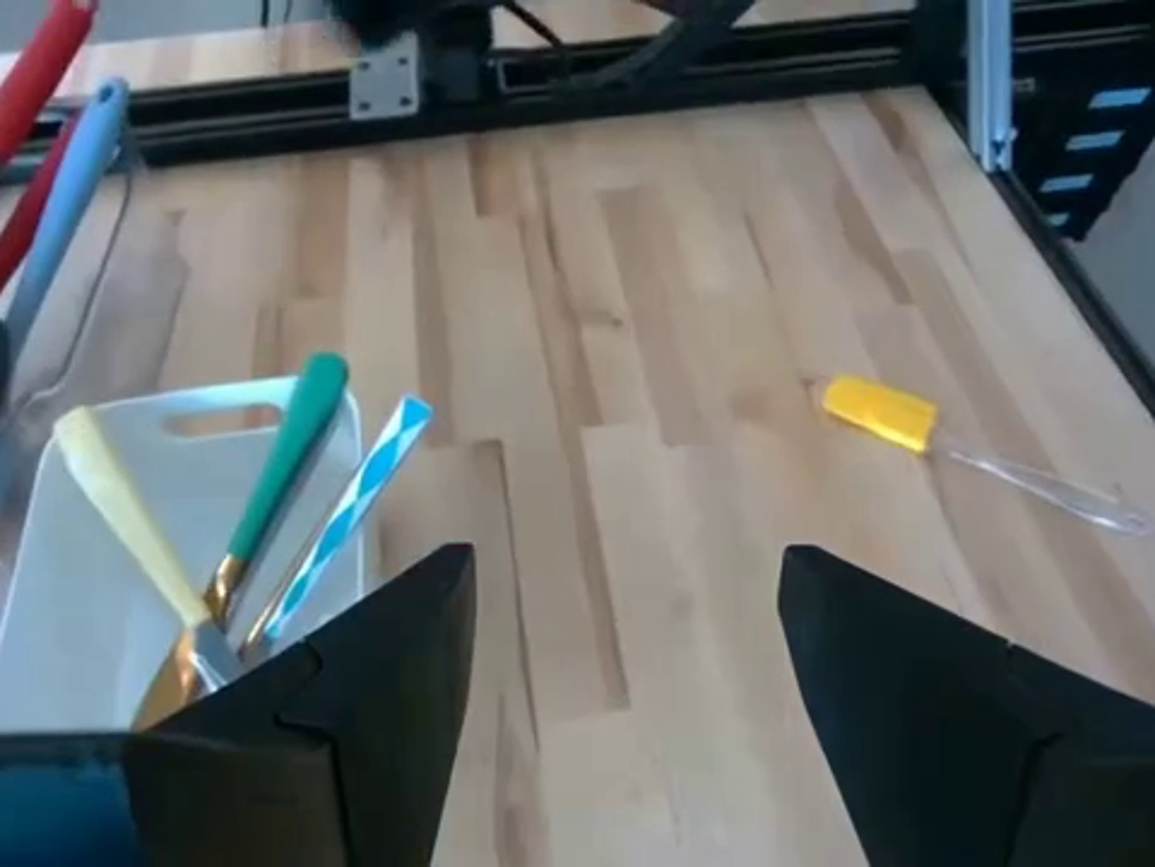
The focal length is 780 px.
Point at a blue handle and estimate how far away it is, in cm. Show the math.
Pixel: (97, 136)
Opposite edges: (9, 334), (120, 81)
Apparent size = √((120 − 9)² + (334 − 81)²) = 276 px
True size ≈ 15.3 cm
Distance = focal length × true size / apparent size = 780 × 15.3 / 276 = 43.2 cm
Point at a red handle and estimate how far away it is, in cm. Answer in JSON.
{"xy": [54, 46], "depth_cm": 43.7}
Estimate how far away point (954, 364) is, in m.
0.455
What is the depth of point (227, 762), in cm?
4.3
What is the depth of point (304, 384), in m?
0.353
